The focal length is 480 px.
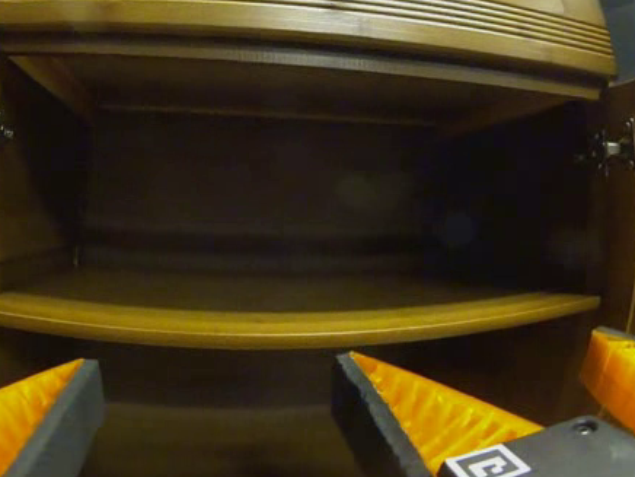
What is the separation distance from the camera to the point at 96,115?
1.935 feet

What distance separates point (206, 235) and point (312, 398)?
1.202 feet

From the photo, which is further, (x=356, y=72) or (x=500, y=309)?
(x=500, y=309)

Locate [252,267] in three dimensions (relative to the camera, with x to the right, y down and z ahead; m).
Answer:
(-0.096, 0.051, 0.704)

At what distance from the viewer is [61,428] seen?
109mm

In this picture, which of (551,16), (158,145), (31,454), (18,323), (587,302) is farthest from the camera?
(158,145)

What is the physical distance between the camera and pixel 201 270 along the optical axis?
658mm

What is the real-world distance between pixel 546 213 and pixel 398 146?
0.931 feet

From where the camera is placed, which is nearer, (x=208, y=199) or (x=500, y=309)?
(x=500, y=309)

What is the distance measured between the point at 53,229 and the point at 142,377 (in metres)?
0.353

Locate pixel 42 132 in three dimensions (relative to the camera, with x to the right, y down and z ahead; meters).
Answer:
(-0.277, -0.115, 0.401)

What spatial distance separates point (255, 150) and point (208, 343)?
402mm

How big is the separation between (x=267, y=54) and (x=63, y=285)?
1.090 feet

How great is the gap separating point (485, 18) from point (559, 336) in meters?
0.376

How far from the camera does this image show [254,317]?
1.304ft

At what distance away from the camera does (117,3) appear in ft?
0.850

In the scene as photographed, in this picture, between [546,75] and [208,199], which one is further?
[208,199]

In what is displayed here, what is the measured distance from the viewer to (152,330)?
33.0 centimetres

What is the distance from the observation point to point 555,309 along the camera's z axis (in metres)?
0.407

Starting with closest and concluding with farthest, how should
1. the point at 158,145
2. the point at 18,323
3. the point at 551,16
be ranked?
the point at 18,323
the point at 551,16
the point at 158,145

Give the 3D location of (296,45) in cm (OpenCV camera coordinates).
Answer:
(-1.1, -15.3, 30.3)

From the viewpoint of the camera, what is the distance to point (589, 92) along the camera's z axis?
37.7 cm

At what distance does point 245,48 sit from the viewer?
297mm
